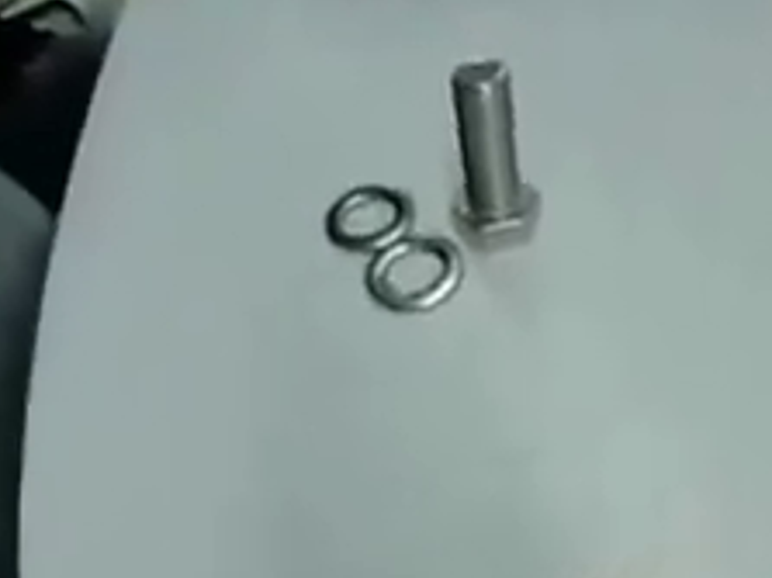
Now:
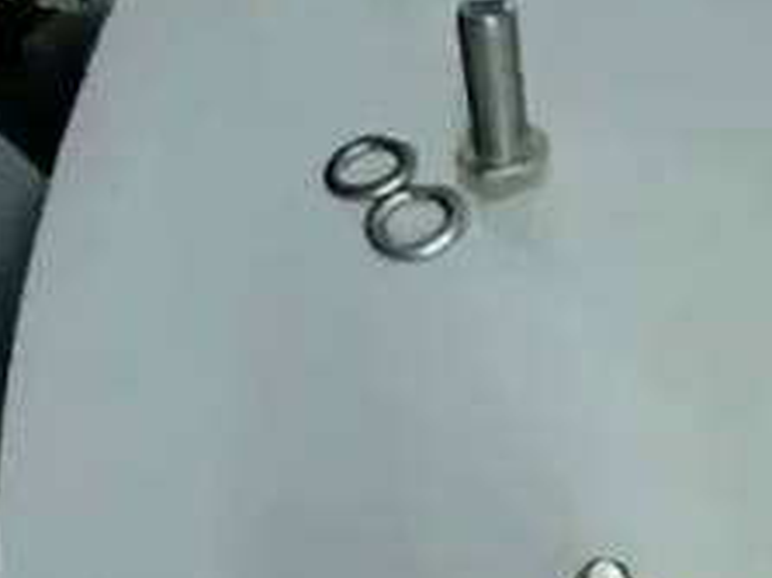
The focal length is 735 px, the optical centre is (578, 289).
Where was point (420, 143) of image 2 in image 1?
[418, 195]
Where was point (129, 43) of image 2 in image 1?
[130, 82]
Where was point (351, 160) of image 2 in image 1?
[351, 210]
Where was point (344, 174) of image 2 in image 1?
[344, 224]
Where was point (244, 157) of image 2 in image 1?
[247, 204]
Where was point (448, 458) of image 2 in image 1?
[449, 502]
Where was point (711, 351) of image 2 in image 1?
[694, 399]
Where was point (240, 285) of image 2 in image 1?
[248, 333]
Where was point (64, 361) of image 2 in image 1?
[79, 405]
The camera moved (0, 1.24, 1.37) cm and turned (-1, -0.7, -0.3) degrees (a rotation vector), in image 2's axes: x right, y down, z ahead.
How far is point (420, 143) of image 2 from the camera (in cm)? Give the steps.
In image 1: (418, 195)
Lens distortion: small
Without the rotation = (418, 195) rotated by (1, 0.7, 0.3) degrees = (428, 181)
Shift in y = 181 - 143 = 38 px
Pixels from centre = 181 - 289 = -108 px
Depth = (focal length · move down - pixels from centre · move ahead) / shift = (735 · 1.24 - (-108) · 1.37) / 38 = (911.4 - (-147.96)) / 38 = 1059.36 / 38 = 27.9 cm
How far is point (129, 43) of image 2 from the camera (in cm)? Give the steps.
In image 1: (130, 82)
Lens distortion: too large to triangulate
Depth ≈ 35.2 cm
